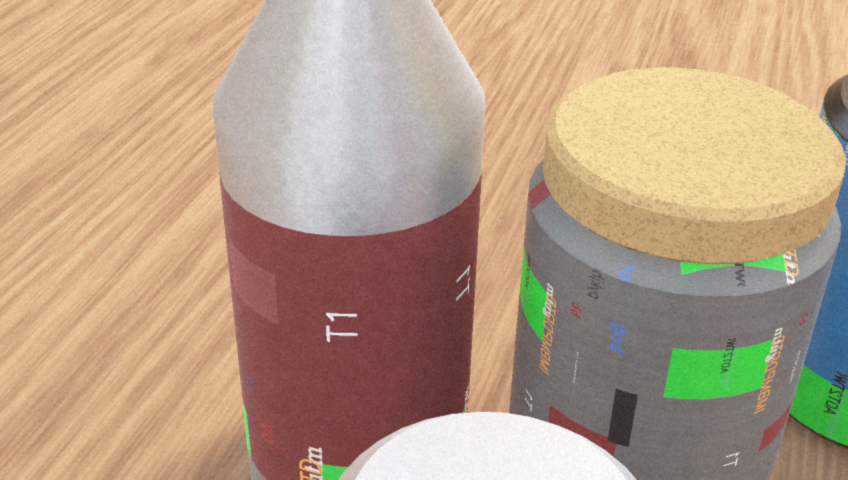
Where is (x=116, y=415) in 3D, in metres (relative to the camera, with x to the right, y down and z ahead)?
(-0.102, 0.058, 0.371)

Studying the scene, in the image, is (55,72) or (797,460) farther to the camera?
(55,72)

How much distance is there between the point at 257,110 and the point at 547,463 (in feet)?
0.393

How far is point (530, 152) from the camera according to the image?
51.4 centimetres

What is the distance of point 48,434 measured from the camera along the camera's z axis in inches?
14.31

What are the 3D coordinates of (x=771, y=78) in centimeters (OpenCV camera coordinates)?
(18.0, -8.4, 57.8)

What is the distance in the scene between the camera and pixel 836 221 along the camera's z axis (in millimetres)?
269

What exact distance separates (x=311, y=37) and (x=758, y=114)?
0.361 ft

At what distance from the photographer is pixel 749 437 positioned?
27.8 cm

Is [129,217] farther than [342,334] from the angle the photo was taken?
Yes

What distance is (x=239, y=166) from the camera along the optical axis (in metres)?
0.266

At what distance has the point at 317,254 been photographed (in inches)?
10.56

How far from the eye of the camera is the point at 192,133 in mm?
522

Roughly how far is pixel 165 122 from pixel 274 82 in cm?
28.8

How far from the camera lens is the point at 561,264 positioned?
262 millimetres

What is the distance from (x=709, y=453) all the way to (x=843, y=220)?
0.305 ft

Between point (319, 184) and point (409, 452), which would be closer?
point (409, 452)

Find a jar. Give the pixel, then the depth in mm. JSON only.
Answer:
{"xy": [675, 269], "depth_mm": 248}
